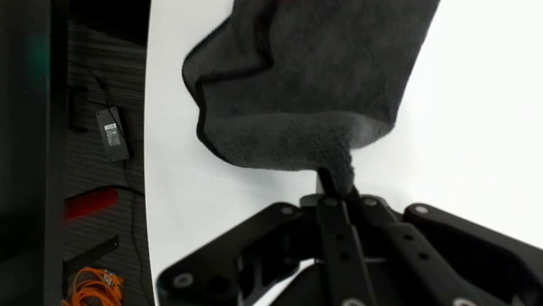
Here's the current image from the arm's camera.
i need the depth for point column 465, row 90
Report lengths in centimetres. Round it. 24
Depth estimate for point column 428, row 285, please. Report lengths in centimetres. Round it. 8
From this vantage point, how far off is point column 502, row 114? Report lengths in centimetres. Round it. 24
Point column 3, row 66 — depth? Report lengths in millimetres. 221
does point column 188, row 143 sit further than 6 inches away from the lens Yes.
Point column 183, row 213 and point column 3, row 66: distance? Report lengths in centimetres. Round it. 18
